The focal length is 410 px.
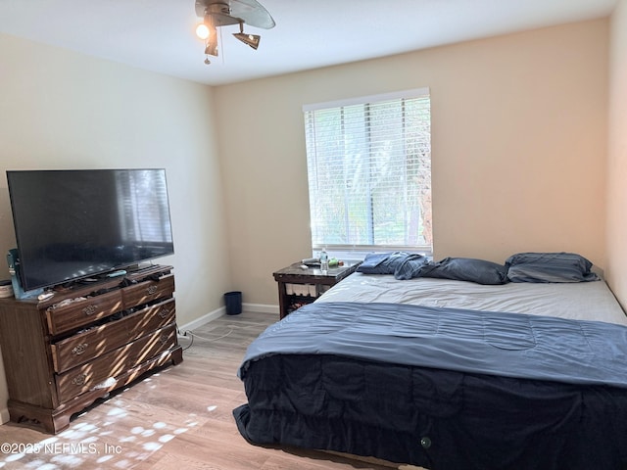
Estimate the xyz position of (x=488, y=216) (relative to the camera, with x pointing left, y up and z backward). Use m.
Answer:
(-1.53, 0.16, -3.58)

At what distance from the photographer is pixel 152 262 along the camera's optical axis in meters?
3.90

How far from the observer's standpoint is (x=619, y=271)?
2684mm

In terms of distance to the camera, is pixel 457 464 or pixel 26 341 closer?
pixel 457 464

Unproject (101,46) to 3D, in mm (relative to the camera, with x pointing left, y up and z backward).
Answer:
(1593, 1417, -3072)

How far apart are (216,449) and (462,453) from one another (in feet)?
4.29

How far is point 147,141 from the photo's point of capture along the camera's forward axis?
3783 millimetres

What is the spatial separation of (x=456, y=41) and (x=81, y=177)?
313 centimetres

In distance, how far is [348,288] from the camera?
317cm

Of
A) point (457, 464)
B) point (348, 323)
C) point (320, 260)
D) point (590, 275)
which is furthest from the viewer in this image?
point (320, 260)

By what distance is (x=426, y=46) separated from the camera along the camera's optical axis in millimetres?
3525

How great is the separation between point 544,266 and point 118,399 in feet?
10.8

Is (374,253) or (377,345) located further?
(374,253)

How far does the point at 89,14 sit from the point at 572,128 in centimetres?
354

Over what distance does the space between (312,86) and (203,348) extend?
277 cm

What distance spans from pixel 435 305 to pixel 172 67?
3.04 m

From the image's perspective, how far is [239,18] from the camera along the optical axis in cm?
216

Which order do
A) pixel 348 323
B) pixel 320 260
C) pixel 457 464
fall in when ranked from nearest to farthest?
pixel 457 464
pixel 348 323
pixel 320 260

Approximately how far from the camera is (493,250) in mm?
3598

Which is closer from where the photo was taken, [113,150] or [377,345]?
[377,345]

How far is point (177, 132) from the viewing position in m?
4.13

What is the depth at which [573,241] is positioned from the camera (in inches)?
131

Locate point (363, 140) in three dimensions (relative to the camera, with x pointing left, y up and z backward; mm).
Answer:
(-494, 925, -4004)
